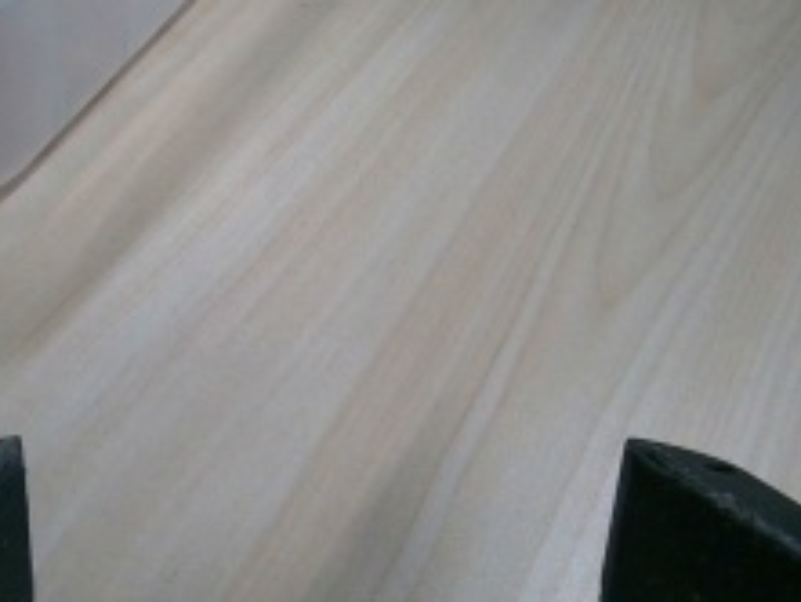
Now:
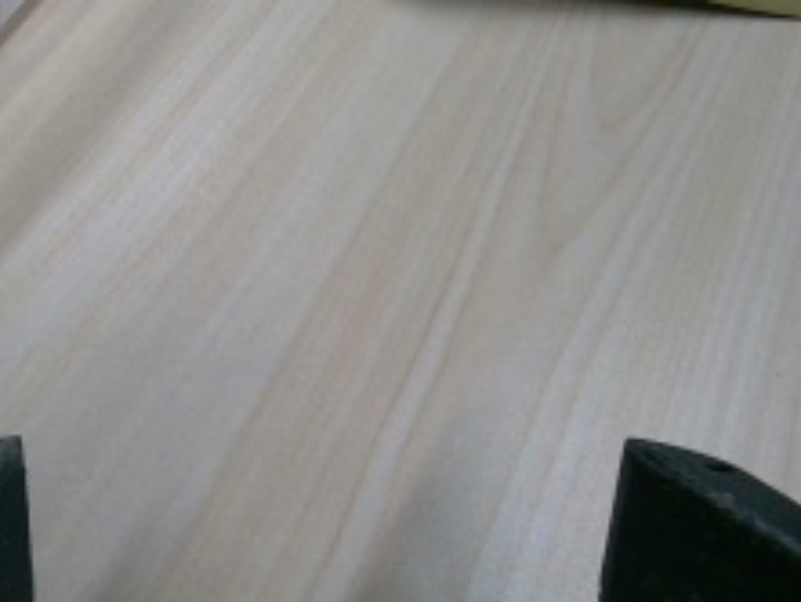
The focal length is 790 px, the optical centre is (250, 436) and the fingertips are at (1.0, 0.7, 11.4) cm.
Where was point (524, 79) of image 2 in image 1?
[588, 149]
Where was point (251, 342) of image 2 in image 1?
[330, 369]
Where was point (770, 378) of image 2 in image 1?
[799, 439]
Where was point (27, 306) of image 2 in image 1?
[133, 317]
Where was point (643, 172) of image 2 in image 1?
[693, 240]
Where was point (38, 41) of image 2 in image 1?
[153, 78]
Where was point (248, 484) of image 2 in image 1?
[321, 495]
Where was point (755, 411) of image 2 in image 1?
[785, 466]
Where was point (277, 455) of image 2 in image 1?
[348, 471]
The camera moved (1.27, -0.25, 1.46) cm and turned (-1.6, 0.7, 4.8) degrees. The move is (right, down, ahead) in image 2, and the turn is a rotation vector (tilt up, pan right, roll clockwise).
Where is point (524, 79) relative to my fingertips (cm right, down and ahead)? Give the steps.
Same point in image 1: (588, 149)
Lens distortion: small
Corrected for the turn = (588, 149) rotated by (1.6, -0.7, -4.8) degrees = (554, 98)
Shift in x = 554 − 524 = 30 px
Pixels from centre = 554 − 250 = 304 px
Depth = (focal length × move right − pixels from centre × move ahead) / shift = (790 × 1.27 − 304 × 1.46) / 30 = (1003.3 − 443.84) / 30 = 559.46 / 30 = 18.6 cm
Right of the camera = (x − centre x) × depth / focal length = (524 − 250) × 18.6 / 790 = 6.5 cm
Down from the camera = (y − centre y) × depth / focal length = (79 − 436) × 18.6 / 790 = -8.4 cm
Offset = (right, down, depth) − fingertips = (6.5, -8.4, 18.6) − (1.0, 0.7, 11.4) = (5.5, -9.1, 7.2) cm
Between the fingers? no
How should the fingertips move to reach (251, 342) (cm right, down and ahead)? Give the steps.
Same point in image 1: (330, 369)
Lens distortion: small
Corrected for the turn = (330, 369) rotated by (1.6, -0.7, -4.8) degrees = (314, 341)
Shift in x = 314 − 251 = 63 px
Pixels from centre = 314 − 250 = 64 px
Depth = (focal length × move right − pixels from centre × move ahead) / shift = (790 × 1.27 − 64 × 1.46) / 63 = (1003.3 − 93.44) / 63 = 909.86 / 63 = 14.4 cm
Right of the camera = (x − centre x) × depth / focal length = (251 − 250) × 14.4 / 790 = 0.0 cm
Down from the camera = (y − centre y) × depth / focal length = (342 − 436) × 14.4 / 790 = -1.7 cm
Offset = (right, down, depth) − fingertips = (0.0, -1.7, 14.4) − (1.0, 0.7, 11.4) = (-1.0, -2.4, 3.0) cm
Between the fingers? no
